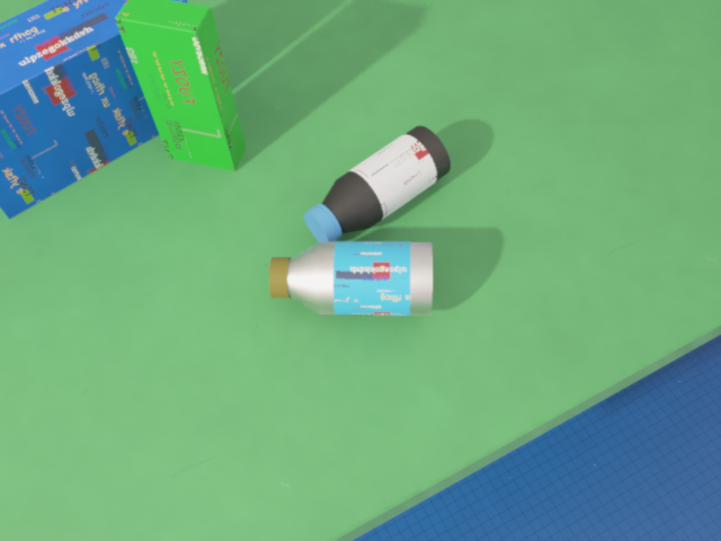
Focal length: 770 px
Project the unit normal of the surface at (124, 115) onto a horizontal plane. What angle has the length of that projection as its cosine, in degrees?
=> ~0°
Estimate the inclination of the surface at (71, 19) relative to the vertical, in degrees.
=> ~90°
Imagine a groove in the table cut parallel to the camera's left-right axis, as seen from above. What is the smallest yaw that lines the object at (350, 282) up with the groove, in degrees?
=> ~2°
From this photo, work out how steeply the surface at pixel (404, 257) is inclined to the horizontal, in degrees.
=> ~3°
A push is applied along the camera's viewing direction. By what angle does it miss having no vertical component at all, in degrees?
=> ~58°
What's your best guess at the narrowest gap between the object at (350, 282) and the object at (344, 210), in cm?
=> ~0.8cm
